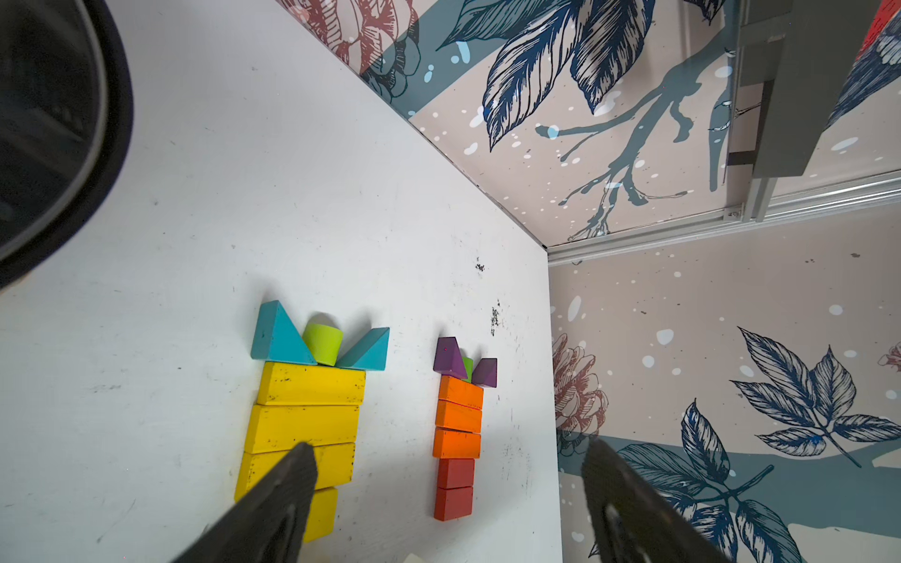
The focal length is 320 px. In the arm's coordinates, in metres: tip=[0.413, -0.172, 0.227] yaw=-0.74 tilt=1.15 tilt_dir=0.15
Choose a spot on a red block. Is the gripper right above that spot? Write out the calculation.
Red block: pixel (452, 499)
Going straight down, the gripper lands at: (193, 417)
Offset right in the picture: about 0.277 m
Offset up in the picture: about -0.103 m
Picture right, in the arm's axes = (cos(yaw), sin(yaw)) = (cos(-0.74), sin(-0.74)) = (0.738, -0.674)
Picture up, in the arm's axes = (-sin(yaw), cos(yaw)) = (0.674, 0.738)
Move = offset right * picture right + offset up * picture up = 0.277 * (0.738, -0.674) + (-0.103) * (0.674, 0.738) = (0.135, -0.263) m
New position = tip + move = (0.413, -0.172) + (0.135, -0.263) = (0.548, -0.435) m
Distance to move = sqrt(0.135^2 + (-0.263)^2) = 0.296 m
Lined up (within 0.02 m)? 0.296 >= 0.02, so no
